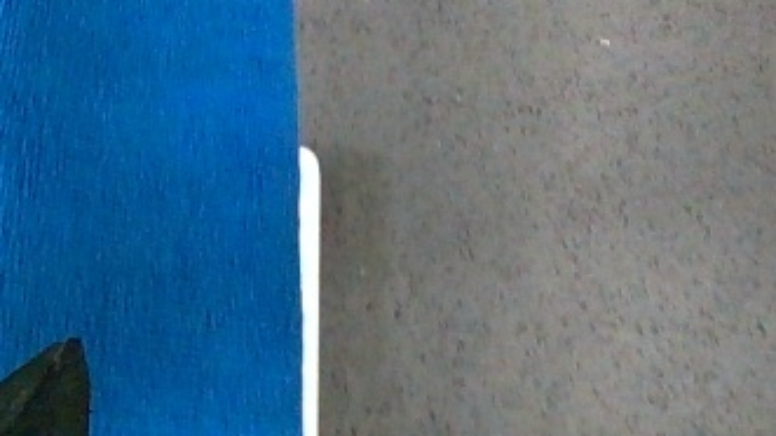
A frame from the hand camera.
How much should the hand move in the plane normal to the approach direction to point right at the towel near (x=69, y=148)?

8.2cm to the left and 3.5cm down

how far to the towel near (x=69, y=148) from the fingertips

15.0cm

